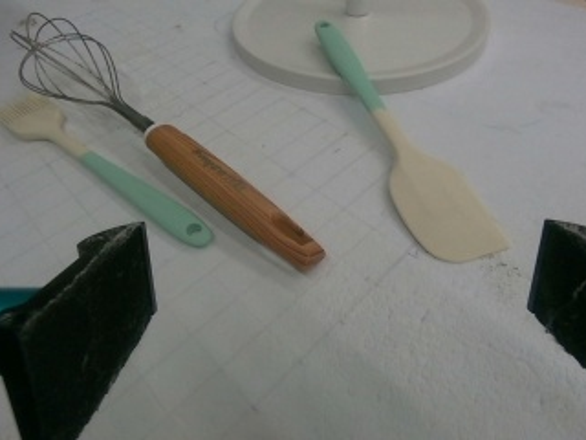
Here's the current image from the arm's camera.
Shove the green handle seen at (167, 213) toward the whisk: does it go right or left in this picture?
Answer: Left
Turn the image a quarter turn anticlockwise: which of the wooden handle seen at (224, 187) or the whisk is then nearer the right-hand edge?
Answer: The wooden handle
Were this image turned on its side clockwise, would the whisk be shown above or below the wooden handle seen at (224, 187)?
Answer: Above
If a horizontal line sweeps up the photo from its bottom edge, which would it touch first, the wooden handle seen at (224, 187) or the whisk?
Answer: The wooden handle
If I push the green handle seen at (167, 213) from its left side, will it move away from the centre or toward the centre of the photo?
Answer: Toward the centre
